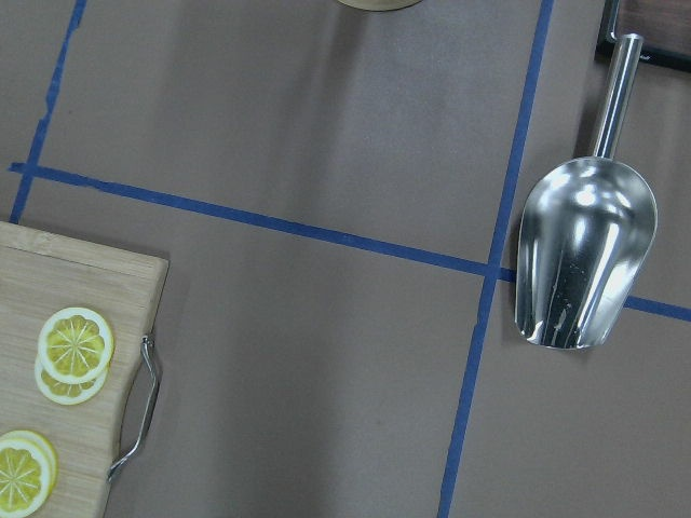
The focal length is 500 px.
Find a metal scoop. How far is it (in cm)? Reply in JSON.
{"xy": [588, 223], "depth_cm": 36.8}
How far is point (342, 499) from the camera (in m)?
0.392
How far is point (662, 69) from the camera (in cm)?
41.8
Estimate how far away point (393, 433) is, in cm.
39.6
